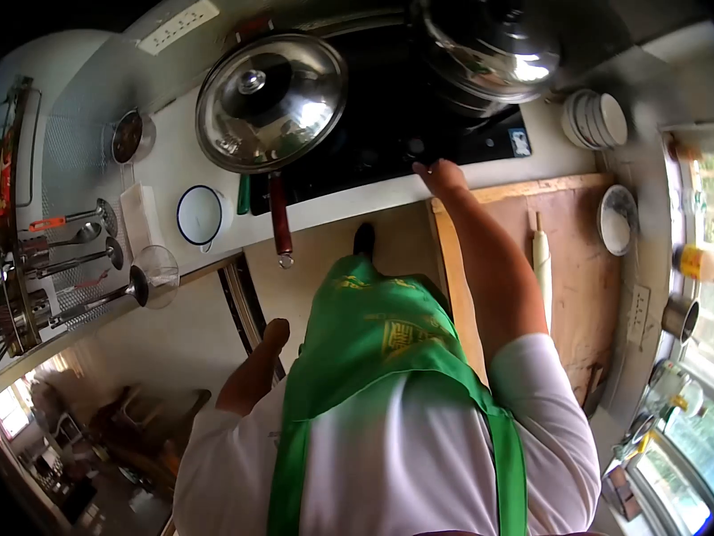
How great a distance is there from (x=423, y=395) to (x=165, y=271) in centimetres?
78.1

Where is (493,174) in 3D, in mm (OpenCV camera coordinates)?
(343, -236, 607)

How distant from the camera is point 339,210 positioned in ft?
2.228

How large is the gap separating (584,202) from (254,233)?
36.23 inches

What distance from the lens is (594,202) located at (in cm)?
53.8

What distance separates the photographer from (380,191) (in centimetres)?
65.6

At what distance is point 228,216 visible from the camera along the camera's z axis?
0.658 metres

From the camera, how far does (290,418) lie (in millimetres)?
224

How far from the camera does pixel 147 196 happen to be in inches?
25.80

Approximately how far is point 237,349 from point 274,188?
57.32 inches

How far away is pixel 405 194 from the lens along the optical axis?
64.4 centimetres

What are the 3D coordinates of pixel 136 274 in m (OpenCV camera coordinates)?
(-0.566, 0.019, 0.539)

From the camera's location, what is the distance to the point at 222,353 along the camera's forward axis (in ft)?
5.425

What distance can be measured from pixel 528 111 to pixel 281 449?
88.5cm

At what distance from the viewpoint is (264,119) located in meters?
0.486

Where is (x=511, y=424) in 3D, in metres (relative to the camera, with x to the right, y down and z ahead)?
(0.137, 0.142, 0.190)
